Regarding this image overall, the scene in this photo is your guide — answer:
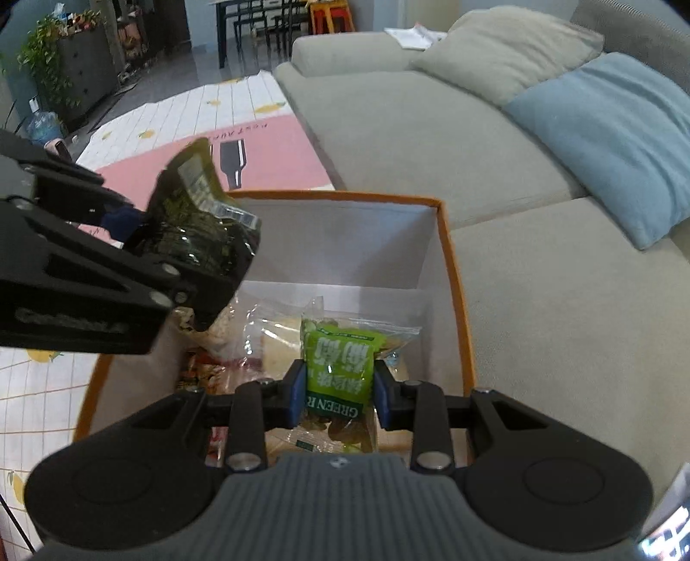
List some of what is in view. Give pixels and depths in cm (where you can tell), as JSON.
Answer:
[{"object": "orange-rimmed box", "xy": [455, 302], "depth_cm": 18.9}, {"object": "sofa", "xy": [431, 143], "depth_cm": 49.6}, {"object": "patterned mat", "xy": [52, 414]}, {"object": "green packet", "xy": [339, 367], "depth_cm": 12.9}]

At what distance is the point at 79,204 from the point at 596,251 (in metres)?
0.519

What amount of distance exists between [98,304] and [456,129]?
24.44 inches

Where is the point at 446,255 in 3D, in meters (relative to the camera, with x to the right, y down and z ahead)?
(0.071, -0.025, 0.211)

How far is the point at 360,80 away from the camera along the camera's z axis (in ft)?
2.387

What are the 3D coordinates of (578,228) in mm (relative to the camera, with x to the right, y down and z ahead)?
(339, -91, 364)

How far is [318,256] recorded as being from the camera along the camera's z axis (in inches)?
11.31

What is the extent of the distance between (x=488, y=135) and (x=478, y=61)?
12.25 inches

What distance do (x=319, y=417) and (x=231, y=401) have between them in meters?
0.054

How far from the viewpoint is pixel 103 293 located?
6.5 cm

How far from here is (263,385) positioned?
0.320 feet

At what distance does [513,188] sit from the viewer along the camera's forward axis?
42.3cm

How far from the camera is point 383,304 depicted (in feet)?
1.004

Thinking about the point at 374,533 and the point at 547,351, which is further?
the point at 547,351

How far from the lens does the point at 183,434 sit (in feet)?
0.202

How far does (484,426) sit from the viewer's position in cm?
6.9

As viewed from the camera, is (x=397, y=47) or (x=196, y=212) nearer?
(x=196, y=212)

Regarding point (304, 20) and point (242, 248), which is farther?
point (304, 20)
